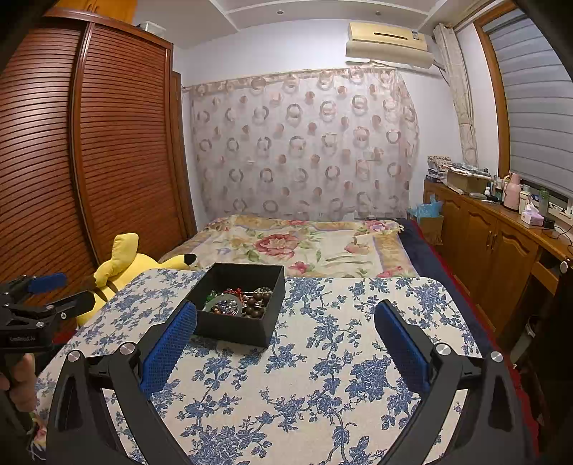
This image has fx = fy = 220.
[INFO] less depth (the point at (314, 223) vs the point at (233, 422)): The point at (233, 422)
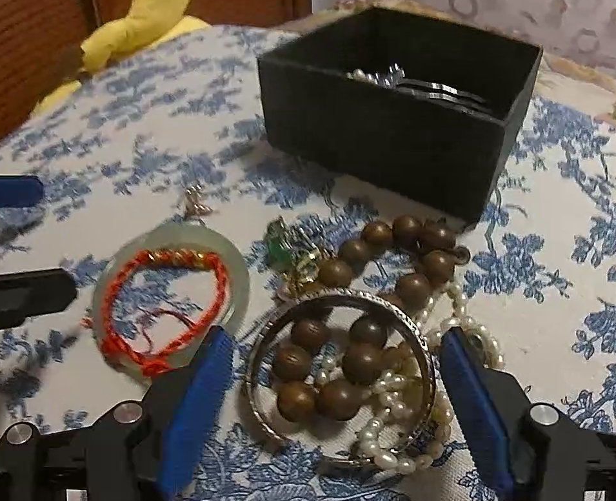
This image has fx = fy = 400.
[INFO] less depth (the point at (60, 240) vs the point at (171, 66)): The point at (60, 240)
